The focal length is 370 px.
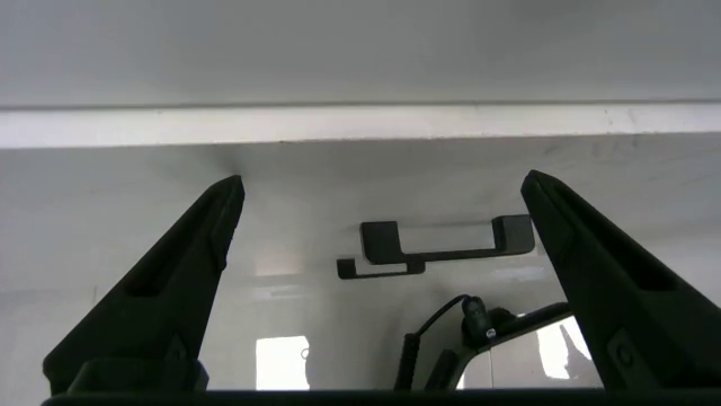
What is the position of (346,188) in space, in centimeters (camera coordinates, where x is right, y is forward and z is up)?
(-0.5, 15.0, 0.8)

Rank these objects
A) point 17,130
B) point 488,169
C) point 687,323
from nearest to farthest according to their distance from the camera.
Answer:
point 687,323
point 17,130
point 488,169

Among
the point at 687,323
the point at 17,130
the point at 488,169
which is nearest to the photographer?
the point at 687,323

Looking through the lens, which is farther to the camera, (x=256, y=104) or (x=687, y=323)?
(x=256, y=104)

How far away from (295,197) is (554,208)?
0.326 ft

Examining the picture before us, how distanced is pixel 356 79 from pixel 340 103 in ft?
0.038

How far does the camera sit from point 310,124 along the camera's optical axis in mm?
114

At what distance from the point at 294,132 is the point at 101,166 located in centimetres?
6.3

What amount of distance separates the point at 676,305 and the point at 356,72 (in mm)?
93

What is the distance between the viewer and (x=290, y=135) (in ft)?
0.367

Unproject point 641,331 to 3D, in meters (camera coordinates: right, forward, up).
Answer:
(0.058, 0.074, -0.025)

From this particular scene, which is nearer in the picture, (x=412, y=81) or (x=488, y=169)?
(x=412, y=81)

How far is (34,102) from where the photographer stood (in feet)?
0.344

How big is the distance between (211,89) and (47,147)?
0.162ft

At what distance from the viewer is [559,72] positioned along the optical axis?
0.359 ft

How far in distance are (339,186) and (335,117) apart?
3.7 centimetres

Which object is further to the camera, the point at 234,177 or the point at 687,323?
the point at 234,177

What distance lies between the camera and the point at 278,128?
0.112 meters

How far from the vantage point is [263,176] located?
5.29 inches

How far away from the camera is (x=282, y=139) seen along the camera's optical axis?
0.365 ft

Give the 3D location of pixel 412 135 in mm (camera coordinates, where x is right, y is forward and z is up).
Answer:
(17, 116, 23)

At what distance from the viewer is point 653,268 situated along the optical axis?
83mm

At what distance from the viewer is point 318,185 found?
0.481ft
